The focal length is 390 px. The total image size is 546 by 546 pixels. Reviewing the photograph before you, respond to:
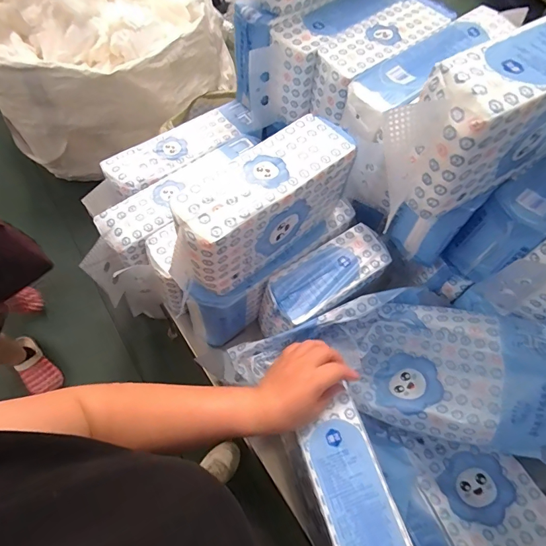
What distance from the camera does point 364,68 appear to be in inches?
23.46

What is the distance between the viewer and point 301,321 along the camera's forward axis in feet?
1.900

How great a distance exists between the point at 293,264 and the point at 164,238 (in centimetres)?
20.5

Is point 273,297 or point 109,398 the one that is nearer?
point 109,398

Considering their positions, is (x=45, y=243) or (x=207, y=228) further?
(x=45, y=243)

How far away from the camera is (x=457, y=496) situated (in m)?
0.570

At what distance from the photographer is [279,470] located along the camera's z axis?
67.7 cm

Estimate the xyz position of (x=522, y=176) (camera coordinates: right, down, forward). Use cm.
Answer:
(32.5, -12.6, 50.7)

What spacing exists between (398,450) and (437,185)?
39.9 cm

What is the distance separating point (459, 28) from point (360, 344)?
543 mm

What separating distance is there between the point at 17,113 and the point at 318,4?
3.539ft

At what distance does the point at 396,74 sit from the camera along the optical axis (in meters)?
0.601

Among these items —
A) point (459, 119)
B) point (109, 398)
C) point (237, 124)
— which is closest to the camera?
point (459, 119)

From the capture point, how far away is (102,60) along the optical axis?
1.330 m

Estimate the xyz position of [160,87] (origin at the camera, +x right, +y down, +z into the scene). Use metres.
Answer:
(-0.392, -0.649, 1.364)

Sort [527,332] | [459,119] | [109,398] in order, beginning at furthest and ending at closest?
1. [527,332]
2. [109,398]
3. [459,119]

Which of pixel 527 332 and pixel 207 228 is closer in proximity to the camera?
pixel 207 228

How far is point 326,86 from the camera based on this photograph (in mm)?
624

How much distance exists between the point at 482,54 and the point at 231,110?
1.527ft

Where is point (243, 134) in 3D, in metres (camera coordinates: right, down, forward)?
(-0.055, -0.259, 0.729)

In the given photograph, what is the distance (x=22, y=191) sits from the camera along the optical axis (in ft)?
5.315

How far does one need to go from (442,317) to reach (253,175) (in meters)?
0.332

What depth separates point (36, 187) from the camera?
1.596 metres
